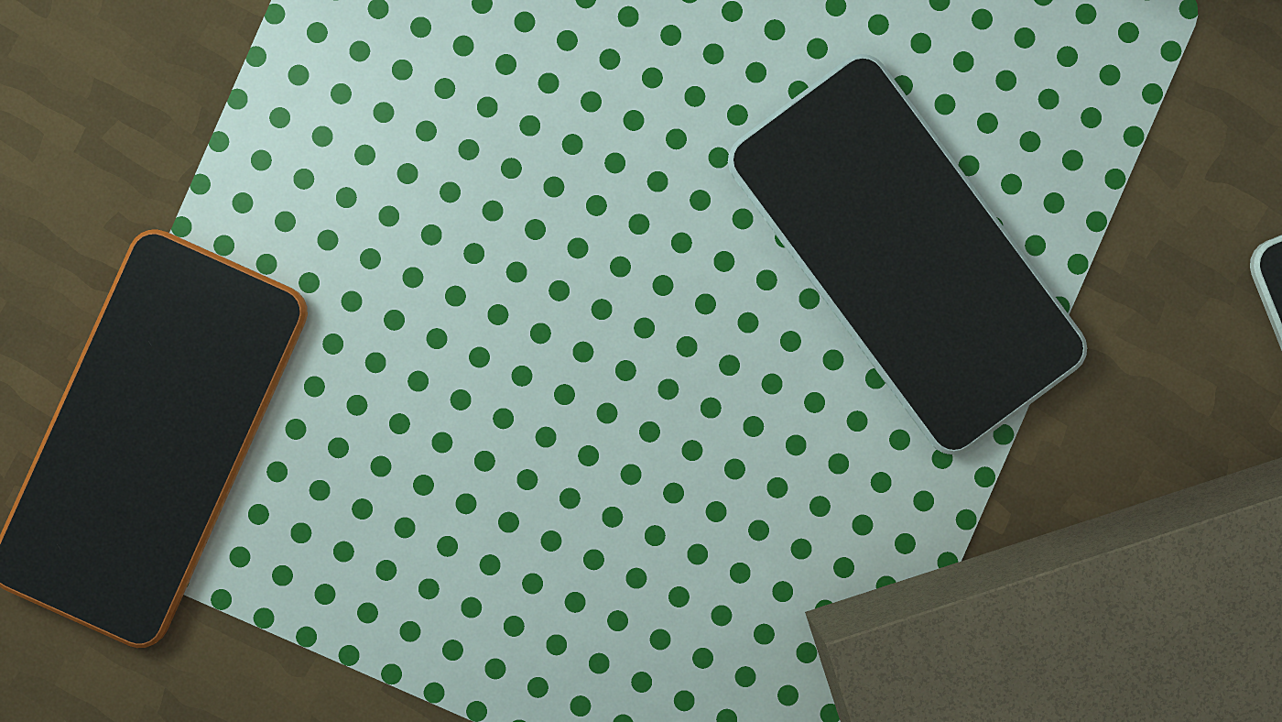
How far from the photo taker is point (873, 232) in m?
0.784

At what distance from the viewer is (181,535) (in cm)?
78.4

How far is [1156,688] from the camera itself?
0.702m

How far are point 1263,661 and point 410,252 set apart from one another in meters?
0.361

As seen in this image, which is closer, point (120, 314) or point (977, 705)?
point (977, 705)

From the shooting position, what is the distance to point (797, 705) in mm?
792

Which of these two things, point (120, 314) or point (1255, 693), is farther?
point (120, 314)

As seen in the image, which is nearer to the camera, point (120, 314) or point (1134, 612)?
point (1134, 612)

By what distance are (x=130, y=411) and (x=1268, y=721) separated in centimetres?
45.0

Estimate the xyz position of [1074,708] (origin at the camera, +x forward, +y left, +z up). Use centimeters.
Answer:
(70.2, -15.5, -12.4)

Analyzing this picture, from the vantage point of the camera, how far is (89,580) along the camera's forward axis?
2.573 ft

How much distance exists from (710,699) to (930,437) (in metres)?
0.138

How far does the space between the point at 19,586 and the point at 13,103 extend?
7.65 inches

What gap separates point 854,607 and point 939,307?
0.124 m

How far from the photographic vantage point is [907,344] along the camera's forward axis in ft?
2.573

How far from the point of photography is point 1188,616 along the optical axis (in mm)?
702

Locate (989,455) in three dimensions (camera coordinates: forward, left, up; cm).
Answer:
(79.2, -14.1, -3.8)

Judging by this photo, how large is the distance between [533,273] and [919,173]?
16.0 cm

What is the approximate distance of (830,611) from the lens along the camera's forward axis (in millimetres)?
772

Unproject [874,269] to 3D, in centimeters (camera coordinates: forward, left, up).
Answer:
(78.4, -9.3, 3.6)

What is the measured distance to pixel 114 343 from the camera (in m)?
0.784
